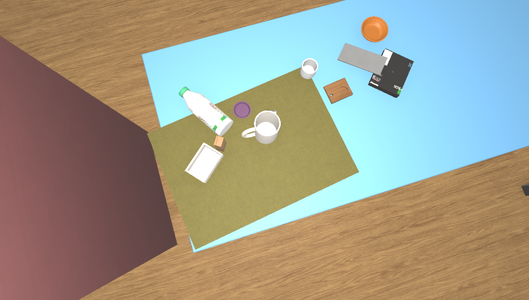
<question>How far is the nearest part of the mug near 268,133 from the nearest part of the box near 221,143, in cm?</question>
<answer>4.5 cm.</answer>
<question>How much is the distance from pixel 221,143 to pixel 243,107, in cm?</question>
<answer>15.2 cm.</answer>
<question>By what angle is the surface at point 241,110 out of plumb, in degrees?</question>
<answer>90 deg.</answer>
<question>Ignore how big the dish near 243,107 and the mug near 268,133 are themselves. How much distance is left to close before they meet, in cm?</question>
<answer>3.5 cm.</answer>
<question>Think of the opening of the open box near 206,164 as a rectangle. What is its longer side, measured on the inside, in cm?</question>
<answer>8.2 cm.</answer>
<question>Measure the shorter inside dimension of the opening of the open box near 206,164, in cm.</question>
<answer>5.2 cm.</answer>
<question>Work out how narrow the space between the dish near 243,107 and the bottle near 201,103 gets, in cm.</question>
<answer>2.2 cm.</answer>
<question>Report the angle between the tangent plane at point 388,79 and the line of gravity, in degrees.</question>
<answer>90 deg.</answer>
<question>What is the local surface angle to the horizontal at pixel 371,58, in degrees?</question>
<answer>10 deg.</answer>
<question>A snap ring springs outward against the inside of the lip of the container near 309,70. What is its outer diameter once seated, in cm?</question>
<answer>4.0 cm.</answer>
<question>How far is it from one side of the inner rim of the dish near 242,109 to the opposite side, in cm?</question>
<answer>4.5 cm.</answer>
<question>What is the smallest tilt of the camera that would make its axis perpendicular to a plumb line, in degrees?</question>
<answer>81 deg.</answer>
